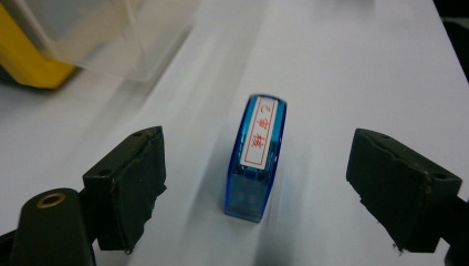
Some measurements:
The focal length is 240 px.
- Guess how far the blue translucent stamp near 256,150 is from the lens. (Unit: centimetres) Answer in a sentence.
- From where the picture was taken, the blue translucent stamp near 256,150 is about 9.9 centimetres away.
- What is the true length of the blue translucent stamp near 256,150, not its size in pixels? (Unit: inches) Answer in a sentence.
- Tip to tip, the blue translucent stamp near 256,150 measures about 2.7 inches.
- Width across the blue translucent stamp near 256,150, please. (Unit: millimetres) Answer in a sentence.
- The blue translucent stamp near 256,150 measures 19 millimetres across.
